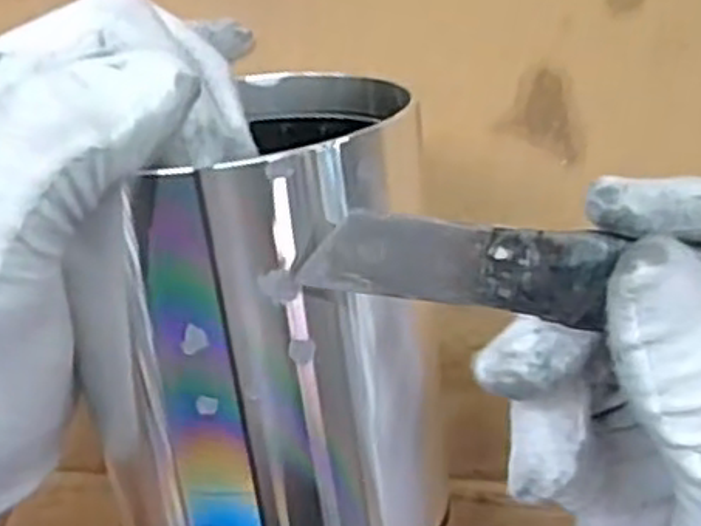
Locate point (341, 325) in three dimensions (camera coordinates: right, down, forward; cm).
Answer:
(-0.2, 1.5, 22.0)

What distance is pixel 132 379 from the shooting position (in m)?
0.213

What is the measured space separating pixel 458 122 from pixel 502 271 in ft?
0.428

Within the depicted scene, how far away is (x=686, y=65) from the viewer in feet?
1.014

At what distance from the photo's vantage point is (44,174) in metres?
0.166

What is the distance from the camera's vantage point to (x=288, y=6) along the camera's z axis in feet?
1.026

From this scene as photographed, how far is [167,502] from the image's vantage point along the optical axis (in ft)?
0.751

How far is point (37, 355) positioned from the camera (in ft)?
0.633

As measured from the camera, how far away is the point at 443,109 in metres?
0.309

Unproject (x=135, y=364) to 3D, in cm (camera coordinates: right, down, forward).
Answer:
(-4.7, 2.3, 21.2)

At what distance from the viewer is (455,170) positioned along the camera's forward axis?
12.16 inches

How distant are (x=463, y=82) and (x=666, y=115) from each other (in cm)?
6.7

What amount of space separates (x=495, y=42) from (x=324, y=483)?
0.517 feet

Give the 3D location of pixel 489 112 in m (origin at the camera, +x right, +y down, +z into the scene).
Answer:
(0.045, -0.048, 0.308)

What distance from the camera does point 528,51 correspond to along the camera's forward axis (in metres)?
0.309

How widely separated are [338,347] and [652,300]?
7.7 cm
